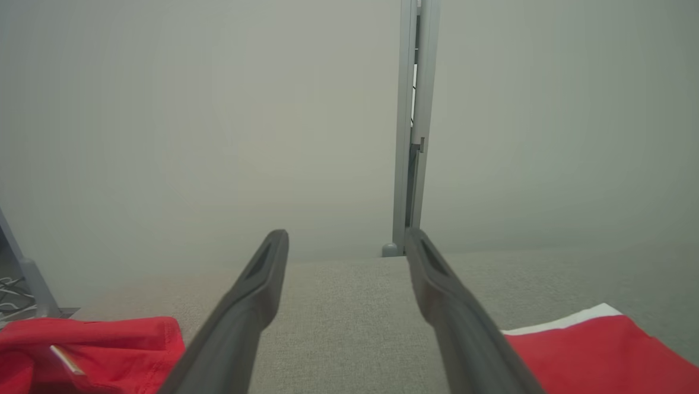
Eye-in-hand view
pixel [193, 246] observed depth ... 724 millimetres
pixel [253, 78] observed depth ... 602 millimetres
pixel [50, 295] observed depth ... 764 millimetres
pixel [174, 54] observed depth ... 581 millimetres
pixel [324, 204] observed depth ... 700 millimetres
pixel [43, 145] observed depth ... 626 millimetres
